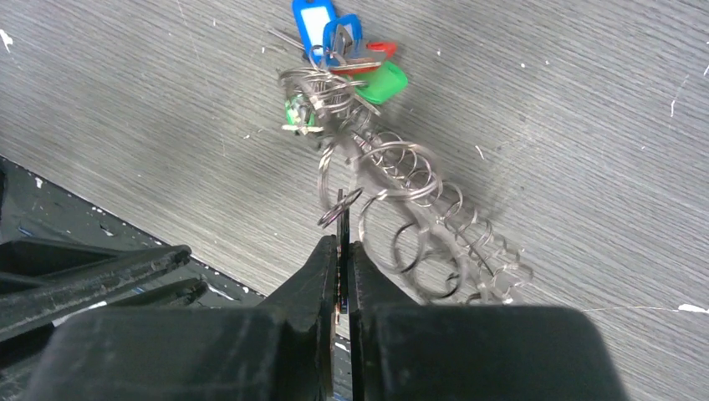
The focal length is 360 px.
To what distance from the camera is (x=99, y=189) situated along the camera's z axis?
288mm

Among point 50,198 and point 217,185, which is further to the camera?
point 50,198

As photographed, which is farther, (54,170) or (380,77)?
(54,170)

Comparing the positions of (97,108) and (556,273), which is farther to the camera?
(97,108)

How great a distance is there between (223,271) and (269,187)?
0.09 metres

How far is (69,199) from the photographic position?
11.71 inches

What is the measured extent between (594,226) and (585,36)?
107 mm

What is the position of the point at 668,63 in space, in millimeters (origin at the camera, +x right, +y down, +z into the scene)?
(158, -70, 178)

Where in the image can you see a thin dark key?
[341, 219]

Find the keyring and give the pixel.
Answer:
[419, 217]

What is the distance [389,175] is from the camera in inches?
8.72

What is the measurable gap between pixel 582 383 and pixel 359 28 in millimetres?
204

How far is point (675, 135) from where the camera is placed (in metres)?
0.19

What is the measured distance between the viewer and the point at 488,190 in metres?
0.22

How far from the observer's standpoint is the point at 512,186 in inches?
8.50

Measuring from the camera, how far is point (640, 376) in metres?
0.24

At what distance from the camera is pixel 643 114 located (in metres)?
0.19

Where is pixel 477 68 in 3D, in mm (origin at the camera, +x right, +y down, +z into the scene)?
(70, -75, 197)

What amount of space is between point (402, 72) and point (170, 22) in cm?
14.9
